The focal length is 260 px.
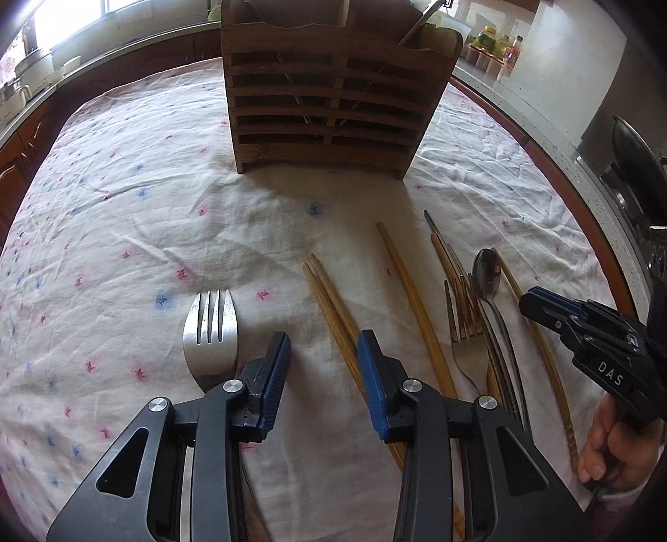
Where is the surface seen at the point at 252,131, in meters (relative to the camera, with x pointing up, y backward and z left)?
(0.098, -0.154, 0.047)

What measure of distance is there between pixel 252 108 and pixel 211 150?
7.4 cm

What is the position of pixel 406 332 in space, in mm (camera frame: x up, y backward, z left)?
(-33, -137, -48)

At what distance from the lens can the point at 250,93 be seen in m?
0.128

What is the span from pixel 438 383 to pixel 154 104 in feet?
1.408

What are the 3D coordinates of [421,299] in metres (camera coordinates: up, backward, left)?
(-0.016, -0.148, -0.061)

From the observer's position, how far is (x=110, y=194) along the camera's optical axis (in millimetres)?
158

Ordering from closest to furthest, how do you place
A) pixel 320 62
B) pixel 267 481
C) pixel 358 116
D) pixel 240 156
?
1. pixel 267 481
2. pixel 320 62
3. pixel 358 116
4. pixel 240 156

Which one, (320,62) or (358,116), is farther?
(358,116)

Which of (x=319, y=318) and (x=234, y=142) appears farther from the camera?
(x=234, y=142)

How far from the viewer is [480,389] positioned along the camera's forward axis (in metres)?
0.123

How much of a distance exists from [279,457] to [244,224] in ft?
0.446

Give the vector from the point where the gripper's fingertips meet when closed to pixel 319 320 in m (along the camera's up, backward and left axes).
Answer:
(0.010, -0.004, 0.000)

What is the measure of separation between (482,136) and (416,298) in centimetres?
33.6

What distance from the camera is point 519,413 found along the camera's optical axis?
11.4 cm

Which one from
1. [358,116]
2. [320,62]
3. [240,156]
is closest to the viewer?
[320,62]

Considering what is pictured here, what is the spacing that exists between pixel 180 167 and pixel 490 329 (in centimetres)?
26.5

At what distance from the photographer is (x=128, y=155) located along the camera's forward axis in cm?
18.4

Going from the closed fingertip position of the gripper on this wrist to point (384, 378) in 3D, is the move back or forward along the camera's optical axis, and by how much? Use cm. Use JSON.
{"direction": "back", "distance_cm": 5.0}

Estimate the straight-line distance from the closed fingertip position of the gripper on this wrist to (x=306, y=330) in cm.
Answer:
0.9

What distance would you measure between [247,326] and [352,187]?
0.412 ft

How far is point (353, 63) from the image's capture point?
0.116 meters

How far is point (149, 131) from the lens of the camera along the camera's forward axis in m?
0.205

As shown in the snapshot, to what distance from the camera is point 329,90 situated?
132 mm

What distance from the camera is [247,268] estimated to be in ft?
0.469

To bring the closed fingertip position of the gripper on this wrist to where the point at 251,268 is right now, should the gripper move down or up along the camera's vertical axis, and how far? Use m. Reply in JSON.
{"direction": "up", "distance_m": 0.038}

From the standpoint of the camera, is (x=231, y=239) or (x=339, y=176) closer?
(x=231, y=239)
